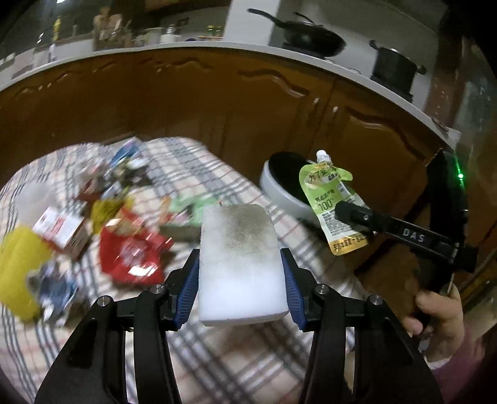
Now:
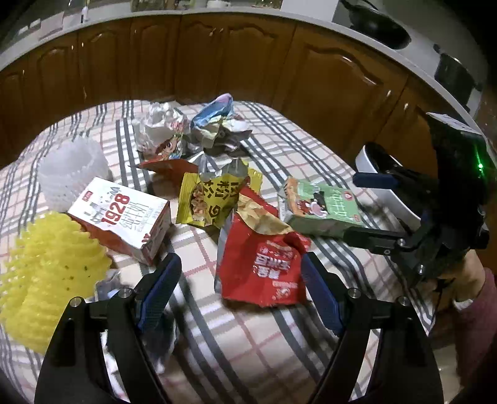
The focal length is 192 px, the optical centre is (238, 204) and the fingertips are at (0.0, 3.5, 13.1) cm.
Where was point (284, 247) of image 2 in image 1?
[135, 245]
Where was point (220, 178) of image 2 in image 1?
[103, 203]
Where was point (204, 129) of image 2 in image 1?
[115, 170]
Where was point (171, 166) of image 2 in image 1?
[91, 198]
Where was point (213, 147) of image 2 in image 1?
[125, 181]
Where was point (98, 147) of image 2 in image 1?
[52, 187]
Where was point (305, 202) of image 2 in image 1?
[172, 214]
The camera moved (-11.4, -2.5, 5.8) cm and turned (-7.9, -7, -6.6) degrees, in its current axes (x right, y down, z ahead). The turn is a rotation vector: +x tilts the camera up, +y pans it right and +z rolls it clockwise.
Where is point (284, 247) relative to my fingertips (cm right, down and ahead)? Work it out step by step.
Match in image 1: (135, 245)
Lens distortion: too large to triangulate
Depth ≈ 12.8 cm
Right of the camera ≈ 3.2 cm
Down from the camera ≈ 3.0 cm
From the fingertips = (right, down, depth) − fingertips = (3.2, 3.0, 12.8) − (0.0, 3.5, 13.1) = (3.2, -0.5, -0.3) cm
Between the fingers? maybe
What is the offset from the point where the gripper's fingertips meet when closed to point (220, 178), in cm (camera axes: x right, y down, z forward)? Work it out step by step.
Match in image 1: (103, 203)
Lens distortion: too large to triangulate
Depth ≈ 13.3 cm
Right of the camera = (x − centre x) × depth / focal length = (220 − 238) × 13.3 / 192 = -1.2 cm
Down from the camera = (y − centre y) × depth / focal length = (178 − 204) × 13.3 / 192 = -1.8 cm
From the fingertips = (right, down, depth) − fingertips = (-1.2, -1.8, 13.3) − (0.0, 3.5, 13.1) = (-1.2, -5.3, 0.2) cm
Between the fingers? no
